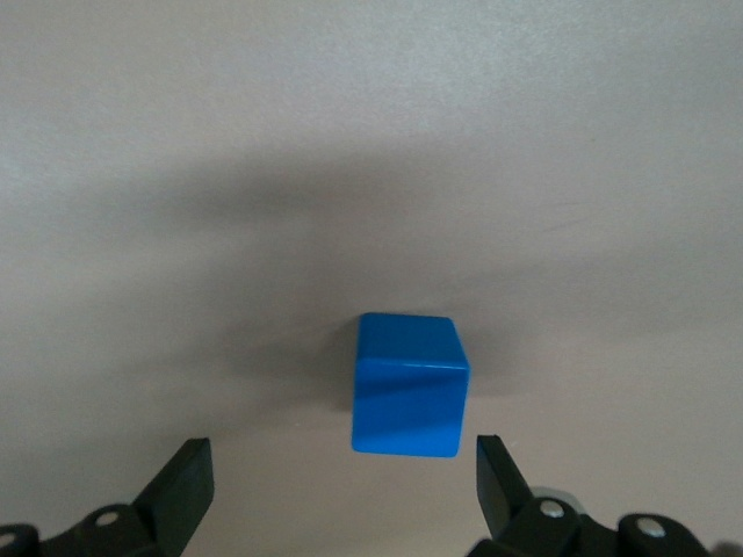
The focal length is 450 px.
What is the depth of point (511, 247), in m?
0.223
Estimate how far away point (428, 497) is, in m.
0.275
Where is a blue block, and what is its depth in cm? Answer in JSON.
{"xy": [411, 360], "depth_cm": 19.4}
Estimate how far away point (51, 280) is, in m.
0.230
